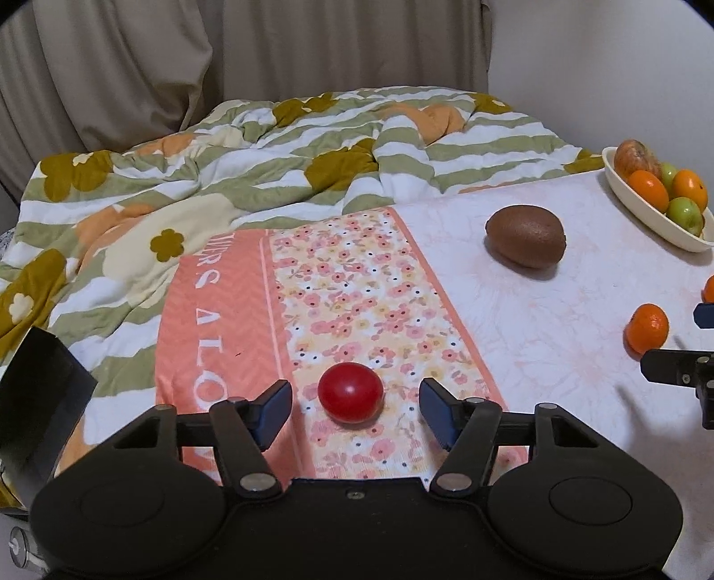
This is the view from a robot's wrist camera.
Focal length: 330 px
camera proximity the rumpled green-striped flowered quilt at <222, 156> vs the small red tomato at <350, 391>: the small red tomato
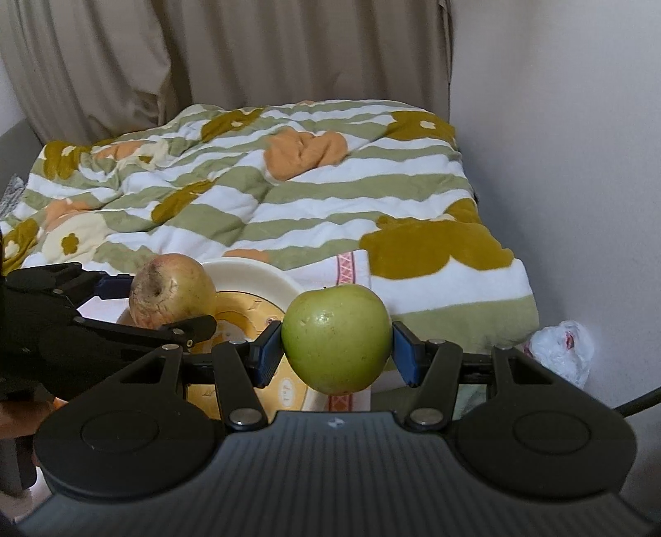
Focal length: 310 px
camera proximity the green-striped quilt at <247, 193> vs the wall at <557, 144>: the wall
